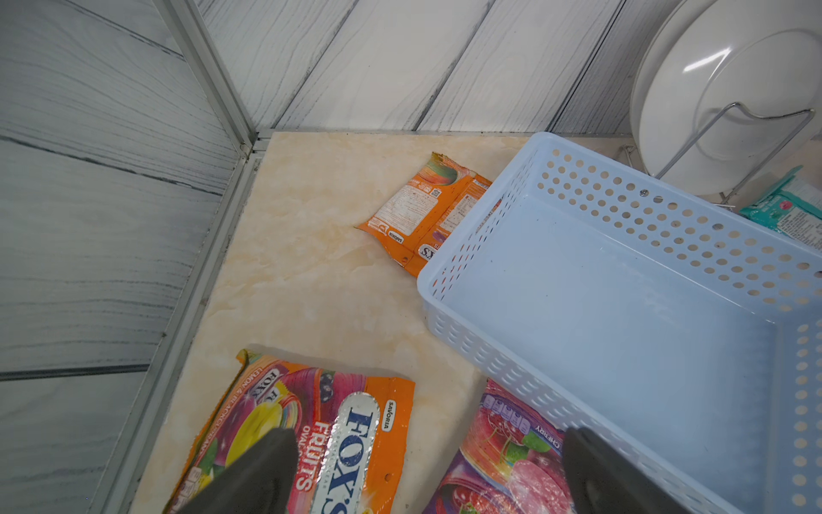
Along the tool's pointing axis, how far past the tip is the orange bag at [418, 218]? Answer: 266 millimetres
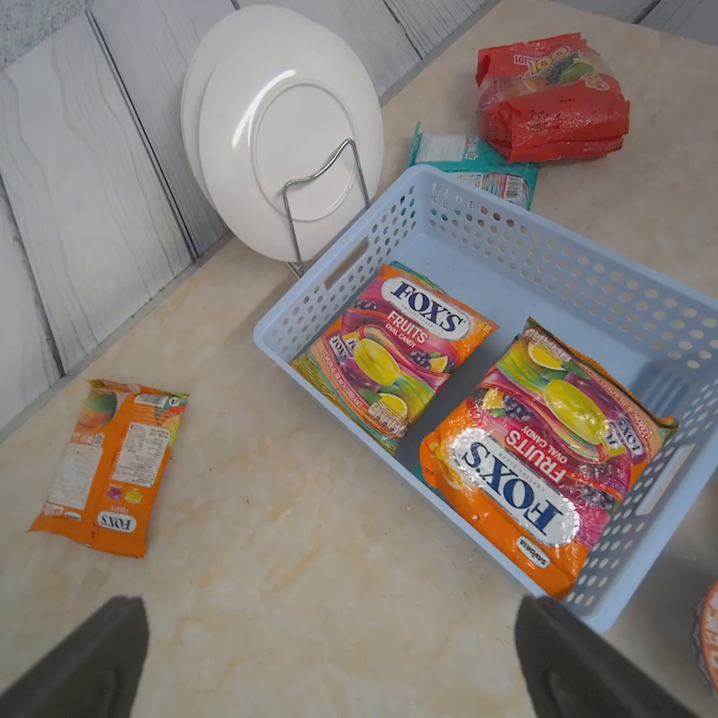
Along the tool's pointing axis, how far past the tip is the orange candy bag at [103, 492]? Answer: 256 millimetres
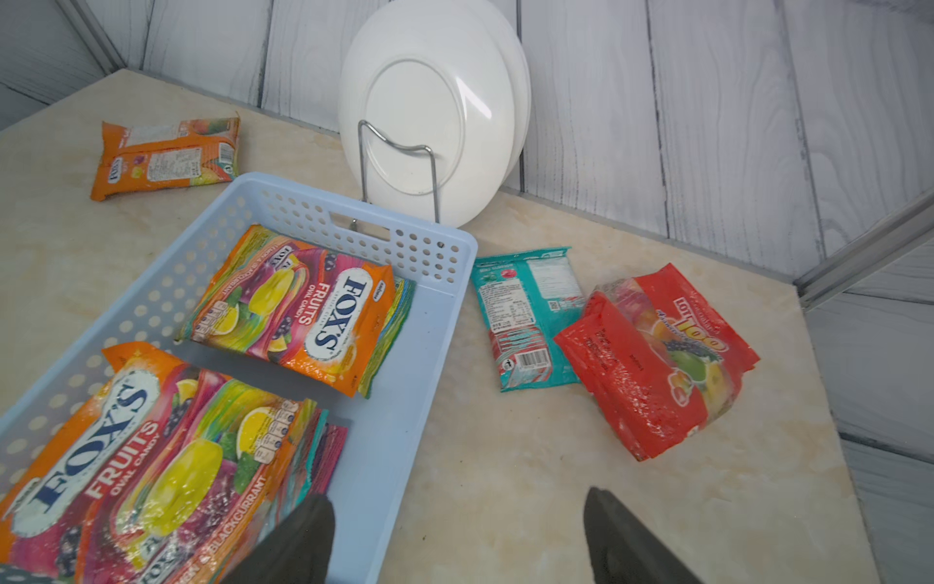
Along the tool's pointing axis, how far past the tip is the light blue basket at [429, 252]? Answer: 267 millimetres
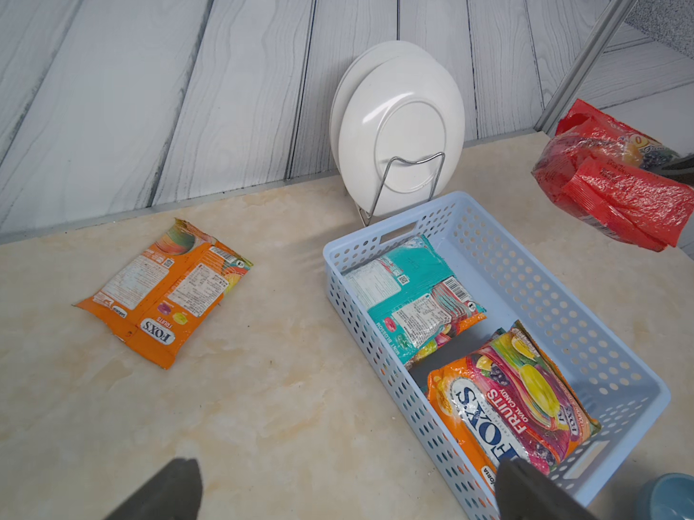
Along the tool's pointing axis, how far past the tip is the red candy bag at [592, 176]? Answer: 265 millimetres
